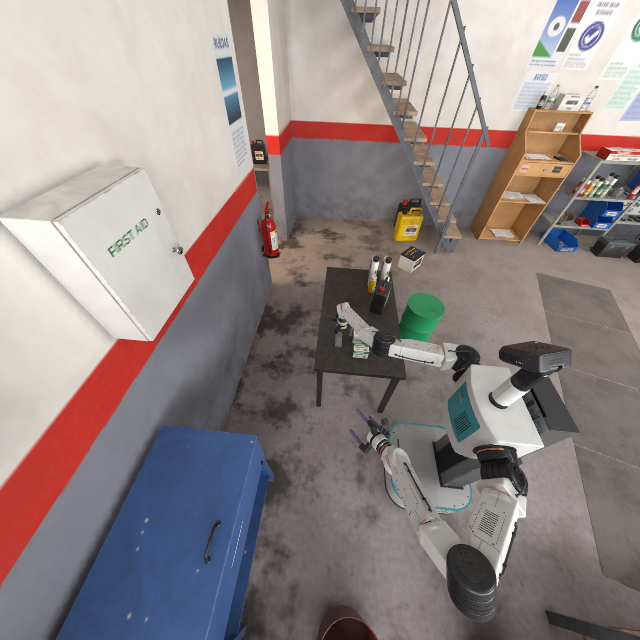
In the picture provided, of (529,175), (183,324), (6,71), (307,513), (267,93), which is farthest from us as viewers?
(529,175)

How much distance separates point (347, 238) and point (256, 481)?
11.445 ft

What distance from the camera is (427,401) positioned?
220.4cm

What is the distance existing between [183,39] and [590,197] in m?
4.82

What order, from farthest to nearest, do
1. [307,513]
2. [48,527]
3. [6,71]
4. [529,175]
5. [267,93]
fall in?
1. [529,175]
2. [267,93]
3. [307,513]
4. [48,527]
5. [6,71]

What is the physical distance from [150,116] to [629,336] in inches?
177.17

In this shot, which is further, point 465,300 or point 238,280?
point 465,300

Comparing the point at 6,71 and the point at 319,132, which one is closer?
the point at 6,71

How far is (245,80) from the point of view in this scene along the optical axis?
3.15 metres

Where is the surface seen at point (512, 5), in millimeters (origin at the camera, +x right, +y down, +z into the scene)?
(1935, -3162, 2535)

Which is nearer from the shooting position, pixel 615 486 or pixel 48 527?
pixel 48 527

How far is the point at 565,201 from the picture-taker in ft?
12.51

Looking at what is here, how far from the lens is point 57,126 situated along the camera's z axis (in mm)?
691

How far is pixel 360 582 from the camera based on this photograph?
1466 mm

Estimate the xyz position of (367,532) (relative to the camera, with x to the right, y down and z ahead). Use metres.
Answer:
(0.304, 1.360, 1.614)

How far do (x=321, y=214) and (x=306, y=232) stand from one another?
56.1cm

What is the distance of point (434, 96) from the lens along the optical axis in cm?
309.1

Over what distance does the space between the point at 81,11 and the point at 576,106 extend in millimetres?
4552

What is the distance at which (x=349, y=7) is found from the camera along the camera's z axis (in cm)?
213.8

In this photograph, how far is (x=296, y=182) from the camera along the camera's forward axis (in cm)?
399.0

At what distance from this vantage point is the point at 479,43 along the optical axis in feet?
8.99

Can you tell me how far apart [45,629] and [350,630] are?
1354mm

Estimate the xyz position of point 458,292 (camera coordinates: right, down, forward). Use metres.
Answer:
(1.735, -0.345, 3.159)
